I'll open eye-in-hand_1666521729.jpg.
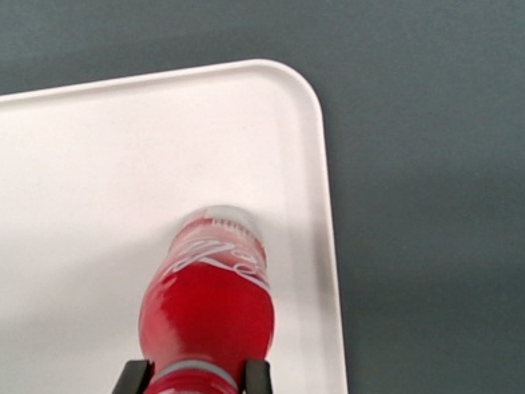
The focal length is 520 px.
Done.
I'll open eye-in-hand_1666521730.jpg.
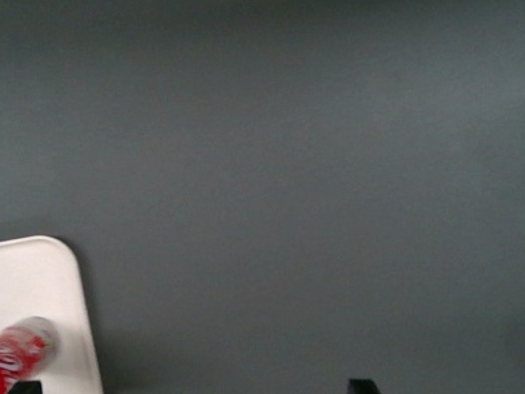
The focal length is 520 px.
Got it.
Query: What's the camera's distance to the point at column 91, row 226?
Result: 18.8 inches
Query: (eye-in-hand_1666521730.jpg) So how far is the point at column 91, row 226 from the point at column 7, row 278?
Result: 3.8 inches
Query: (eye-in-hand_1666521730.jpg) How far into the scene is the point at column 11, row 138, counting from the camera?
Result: 18.7 inches
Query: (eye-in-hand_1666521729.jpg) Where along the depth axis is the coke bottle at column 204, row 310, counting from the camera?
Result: 6.9 inches
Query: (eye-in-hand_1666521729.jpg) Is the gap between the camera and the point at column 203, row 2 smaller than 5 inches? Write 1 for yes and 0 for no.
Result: 0
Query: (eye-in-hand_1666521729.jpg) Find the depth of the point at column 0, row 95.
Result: 11.1 inches
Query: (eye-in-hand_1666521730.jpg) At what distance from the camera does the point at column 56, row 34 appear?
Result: 18.7 inches
